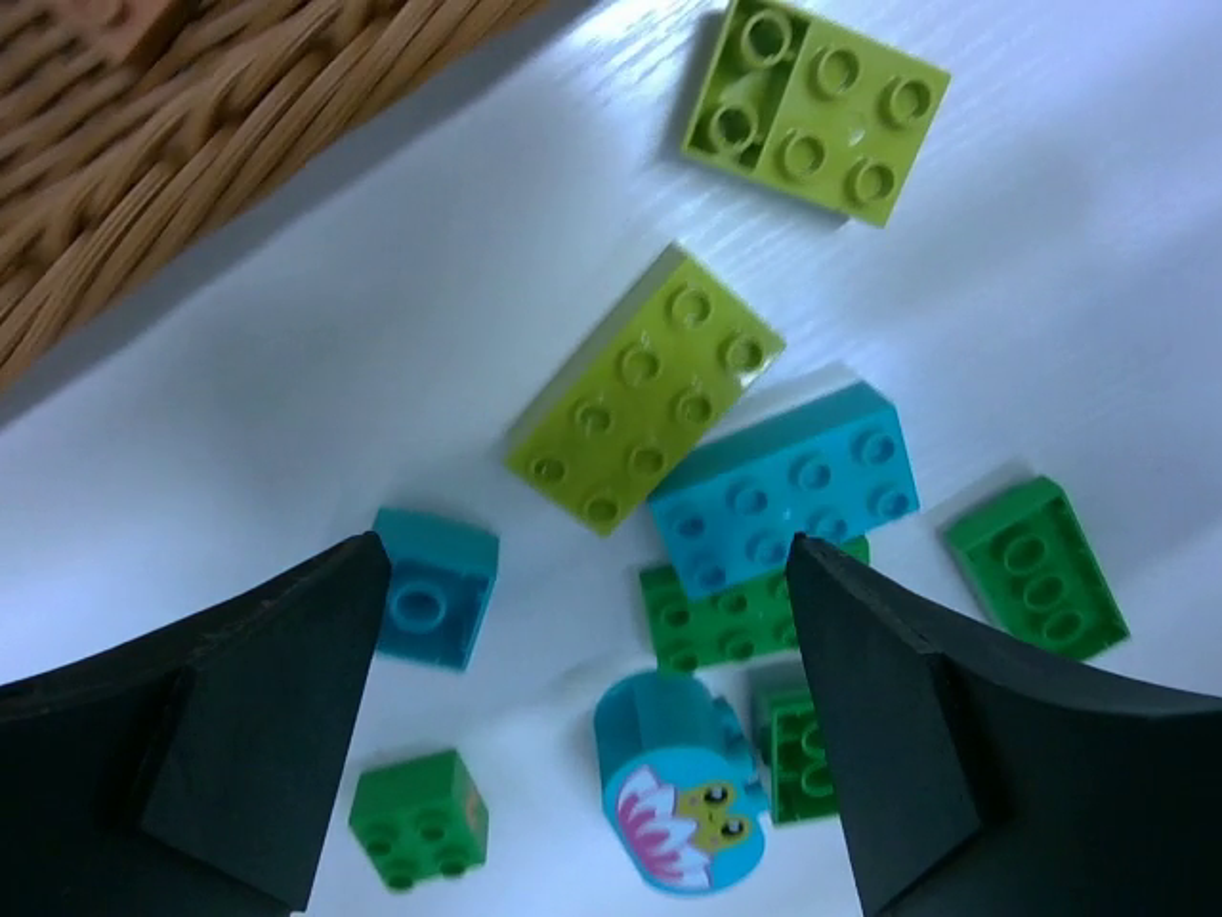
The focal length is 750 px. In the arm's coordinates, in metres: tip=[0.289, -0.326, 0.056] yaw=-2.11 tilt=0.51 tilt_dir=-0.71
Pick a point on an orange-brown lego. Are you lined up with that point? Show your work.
Orange-brown lego: at (128, 29)
Where the gripper would land: (576, 496)
Error right in the image ≈ -0.077 m
Error up in the image ≈ 0.095 m
Image right, in the arm's axes = (cos(yaw), sin(yaw)) = (cos(-2.11), sin(-2.11)) = (-0.513, -0.858)
Image up, in the arm's axes = (-sin(yaw), cos(yaw)) = (0.858, -0.513)
Move = error right * image right + error up * image up = -0.077 * (-0.513, -0.858) + 0.095 * (0.858, -0.513) = (0.121, 0.017) m
Target = tip + move = (0.289, -0.326) + (0.121, 0.017) = (0.410, -0.309) m
Length of the move = sqrt(0.121^2 + 0.017^2) = 0.122 m
Lined up (within 0.02 m)? 0.122 >= 0.02, so no
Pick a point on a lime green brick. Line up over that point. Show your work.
Lime green brick: at (680, 348)
Where the gripper would land: (576, 496)
Error right in the image ≈ 0.023 m
Error up in the image ≈ 0.035 m
Image right, in the arm's axes = (cos(yaw), sin(yaw)) = (cos(-2.11), sin(-2.11)) = (-0.513, -0.858)
Image up, in the arm's axes = (-sin(yaw), cos(yaw)) = (0.858, -0.513)
Move = error right * image right + error up * image up = 0.023 * (-0.513, -0.858) + 0.035 * (0.858, -0.513) = (0.018, -0.038) m
Target = tip + move = (0.289, -0.326) + (0.018, -0.038) = (0.307, -0.364) m
Length of the move = sqrt(0.018^2 + (-0.038)^2) = 0.042 m
Lined up before moving (within 0.02 m)? 0.042 >= 0.02, so no
